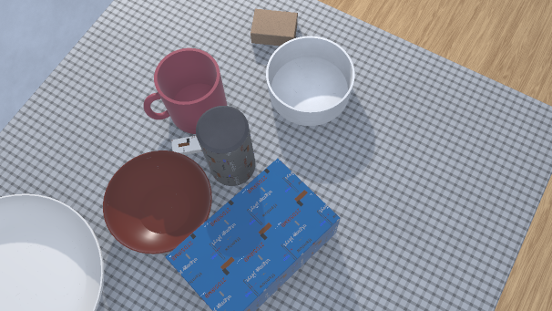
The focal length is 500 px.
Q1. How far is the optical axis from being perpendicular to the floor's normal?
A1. About 66°.

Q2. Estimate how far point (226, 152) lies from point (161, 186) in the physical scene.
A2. About 0.156m.

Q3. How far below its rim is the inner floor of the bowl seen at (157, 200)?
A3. About 0.038m.

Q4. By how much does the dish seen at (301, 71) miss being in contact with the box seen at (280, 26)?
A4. About 0.018m.

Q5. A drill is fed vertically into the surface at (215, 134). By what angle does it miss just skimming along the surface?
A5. About 90°.

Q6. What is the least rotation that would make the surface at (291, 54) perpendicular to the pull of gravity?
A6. About 86°.

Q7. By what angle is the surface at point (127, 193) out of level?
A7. About 37°.

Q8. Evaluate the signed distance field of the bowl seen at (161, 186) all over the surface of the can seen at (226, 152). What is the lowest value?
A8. About 0.010m.

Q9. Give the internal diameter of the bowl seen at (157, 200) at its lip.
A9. About 0.142m.

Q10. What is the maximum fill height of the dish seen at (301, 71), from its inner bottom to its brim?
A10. About 0.045m.

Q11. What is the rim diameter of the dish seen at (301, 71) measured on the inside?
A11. About 0.124m.

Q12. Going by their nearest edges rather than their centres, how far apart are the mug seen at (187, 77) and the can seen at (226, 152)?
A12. About 0.033m.

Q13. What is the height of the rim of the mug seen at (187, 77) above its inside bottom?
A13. About 0.083m.

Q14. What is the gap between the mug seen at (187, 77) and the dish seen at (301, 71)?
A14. About 0.063m.

